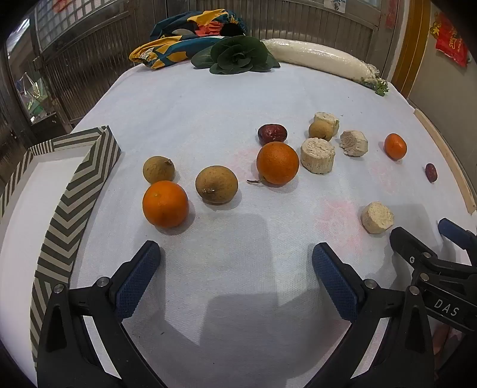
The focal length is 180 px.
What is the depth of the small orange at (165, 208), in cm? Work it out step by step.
True size: about 3.0 cm
Edge pixels: (165, 180), (165, 227)
Size in pixels = 227 - 180 = 47 px
Depth = focal length * true size / size in pixels = 180 * 3.0 / 47 = 11.5 cm
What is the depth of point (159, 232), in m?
0.119
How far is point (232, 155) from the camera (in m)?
0.160
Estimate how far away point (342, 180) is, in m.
0.146
